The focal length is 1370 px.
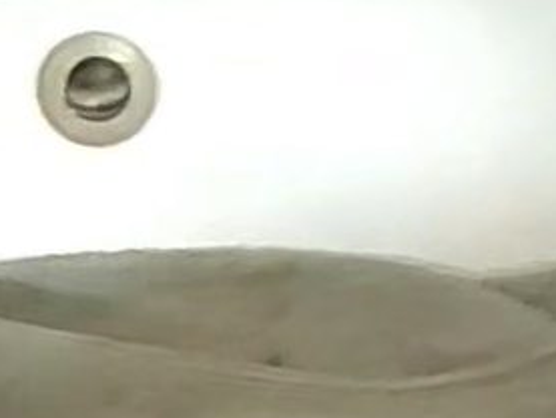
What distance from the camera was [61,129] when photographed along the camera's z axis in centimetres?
73.2

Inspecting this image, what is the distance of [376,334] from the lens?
0.671 meters

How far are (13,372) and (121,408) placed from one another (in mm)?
57

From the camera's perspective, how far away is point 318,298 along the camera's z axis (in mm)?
695

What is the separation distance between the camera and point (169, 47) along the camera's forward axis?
0.719 meters

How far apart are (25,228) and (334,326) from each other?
0.179 meters

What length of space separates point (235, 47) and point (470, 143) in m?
0.133

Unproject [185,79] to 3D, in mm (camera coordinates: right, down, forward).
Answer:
(-49, -69, 723)

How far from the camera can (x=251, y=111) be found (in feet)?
2.352

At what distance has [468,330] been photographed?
25.82 inches

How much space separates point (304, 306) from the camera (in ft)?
2.276

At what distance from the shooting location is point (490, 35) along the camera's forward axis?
2.121 feet

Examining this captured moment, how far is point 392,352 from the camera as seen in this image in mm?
659

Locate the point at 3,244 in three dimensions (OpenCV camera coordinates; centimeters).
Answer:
(-14.8, 1.9, 73.4)

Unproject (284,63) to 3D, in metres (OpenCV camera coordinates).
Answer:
(0.003, -0.075, 0.704)
